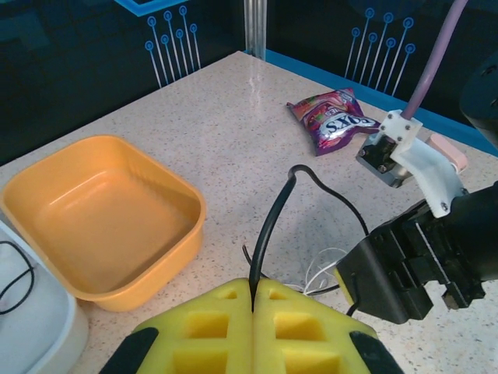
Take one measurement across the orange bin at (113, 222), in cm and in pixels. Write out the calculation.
Real span ≈ 16.3 cm
Opposite edges: (49, 267), (160, 165)
Span in pixels = √((160 - 49)² + (267 - 165)²) = 151 px
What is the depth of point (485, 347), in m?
0.296
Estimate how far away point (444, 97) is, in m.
0.542
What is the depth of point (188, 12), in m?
0.607
